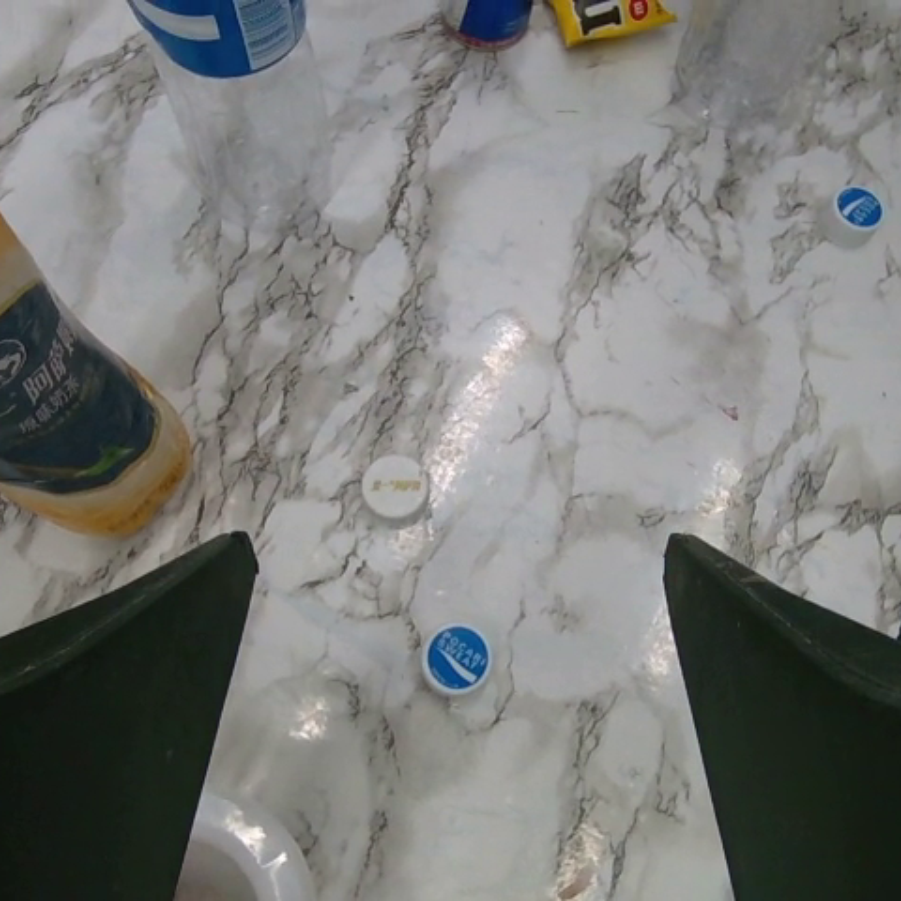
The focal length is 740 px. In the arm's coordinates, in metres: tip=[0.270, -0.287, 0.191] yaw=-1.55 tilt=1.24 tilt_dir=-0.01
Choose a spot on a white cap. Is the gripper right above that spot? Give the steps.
White cap: at (851, 216)
Going straight down, the gripper lands at: (441, 643)
Gap right in the picture: about 0.211 m
Gap up in the picture: about 0.217 m
Picture right, in the arm's axes = (cos(yaw), sin(yaw)) = (cos(-1.55), sin(-1.55)) = (0.021, -1.000)
Picture up, in the arm's axes = (-sin(yaw), cos(yaw)) = (1.000, 0.021)
Move = gap right * picture right + gap up * picture up = 0.211 * (0.021, -1.000) + 0.217 * (1.000, 0.021) = (0.221, -0.206) m
New position = tip + move = (0.270, -0.287) + (0.221, -0.206) = (0.491, -0.493) m
Distance to move = sqrt(0.221^2 + (-0.206)^2) = 0.302 m
Lined up (within 0.02 m)? 0.302 >= 0.02, so no
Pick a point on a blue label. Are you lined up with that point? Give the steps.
Blue label: at (222, 38)
Going straight down, the gripper lands at: (441, 643)
Gap right in the picture: about -0.083 m
Gap up in the picture: about 0.197 m
Picture right, in the arm's axes = (cos(yaw), sin(yaw)) = (cos(-1.55), sin(-1.55)) = (0.021, -1.000)
Picture up, in the arm's axes = (-sin(yaw), cos(yaw)) = (1.000, 0.021)
Move = gap right * picture right + gap up * picture up = -0.083 * (0.021, -1.000) + 0.197 * (1.000, 0.021) = (0.195, 0.087) m
New position = tip + move = (0.270, -0.287) + (0.195, 0.087) = (0.465, -0.200) m
Distance to move = sqrt(0.195^2 + 0.087^2) = 0.214 m
Lined up (within 0.02 m)? 0.214 >= 0.02, so no
